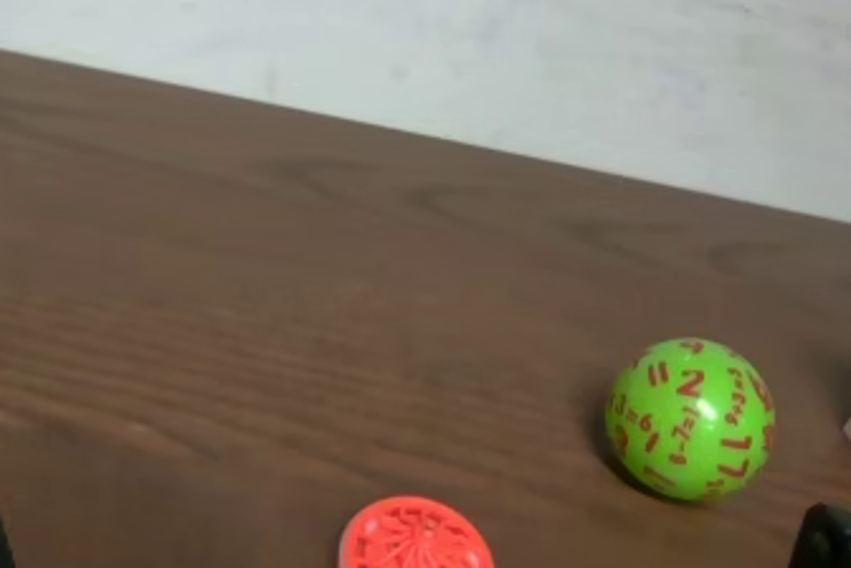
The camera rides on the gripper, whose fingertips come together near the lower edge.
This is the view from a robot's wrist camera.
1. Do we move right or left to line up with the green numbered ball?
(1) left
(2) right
2
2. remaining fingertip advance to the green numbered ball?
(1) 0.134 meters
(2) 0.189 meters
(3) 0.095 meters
2
